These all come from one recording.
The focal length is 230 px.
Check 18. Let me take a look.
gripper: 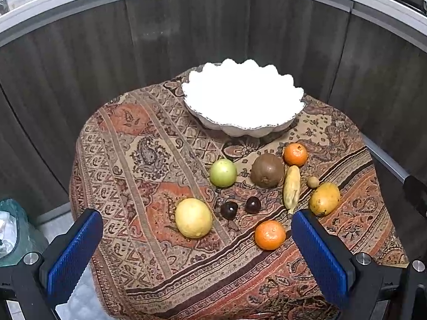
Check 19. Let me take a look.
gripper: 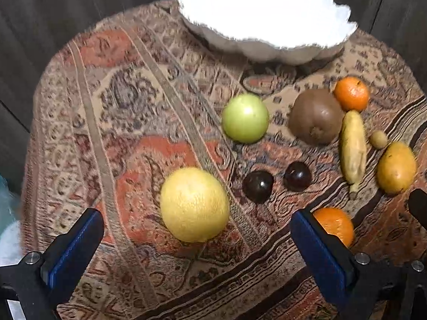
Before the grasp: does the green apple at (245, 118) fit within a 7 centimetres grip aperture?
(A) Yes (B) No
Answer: A
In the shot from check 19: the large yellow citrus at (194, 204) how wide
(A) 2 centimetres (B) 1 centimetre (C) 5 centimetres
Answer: C
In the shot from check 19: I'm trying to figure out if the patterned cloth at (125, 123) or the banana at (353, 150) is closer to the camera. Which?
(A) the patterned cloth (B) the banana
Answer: B
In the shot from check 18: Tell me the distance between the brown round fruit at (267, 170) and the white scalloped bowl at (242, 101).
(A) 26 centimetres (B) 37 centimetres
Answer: A
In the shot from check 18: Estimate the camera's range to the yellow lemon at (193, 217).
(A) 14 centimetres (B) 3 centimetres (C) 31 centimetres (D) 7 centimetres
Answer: C
